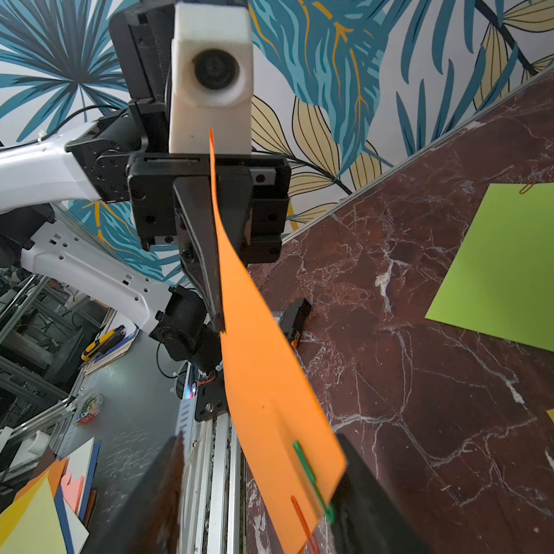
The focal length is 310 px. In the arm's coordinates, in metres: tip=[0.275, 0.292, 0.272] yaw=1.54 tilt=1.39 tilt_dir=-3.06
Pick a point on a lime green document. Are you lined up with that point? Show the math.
Lime green document: pixel (526, 289)
Going straight down, the gripper lands: below the picture
Gap right in the picture ≈ 0.176 m
Gap up in the picture ≈ 0.205 m
Picture right, in the arm's axes = (cos(yaw), sin(yaw)) = (cos(1.54), sin(1.54)) = (0.031, 1.000)
Picture up, in the arm's axes = (-sin(yaw), cos(yaw)) = (-1.000, 0.031)
Move = gap right · picture right + gap up · picture up = 0.176 · (0.031, 1.000) + 0.205 · (-1.000, 0.031) = (-0.200, 0.182) m
Target = tip + move = (0.275, 0.292) + (-0.200, 0.182) = (0.075, 0.474) m
Distance to move = √((-0.200)² + 0.182²) = 0.270 m
Lined up (within 0.02 m)? 0.270 ≥ 0.02, so no
